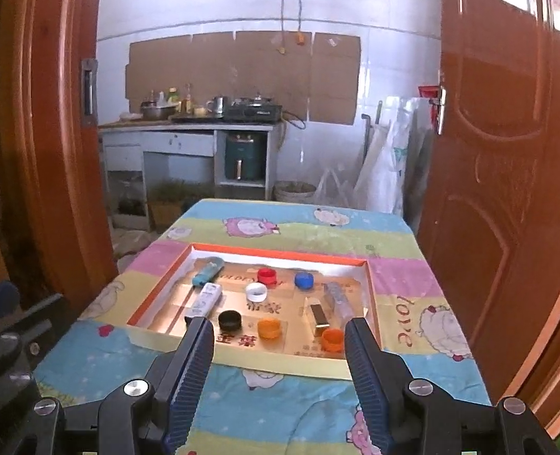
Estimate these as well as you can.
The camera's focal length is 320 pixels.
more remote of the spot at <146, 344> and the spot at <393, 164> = The spot at <393, 164>.
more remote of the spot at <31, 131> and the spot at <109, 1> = The spot at <109, 1>.
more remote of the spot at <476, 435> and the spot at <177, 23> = The spot at <177, 23>.
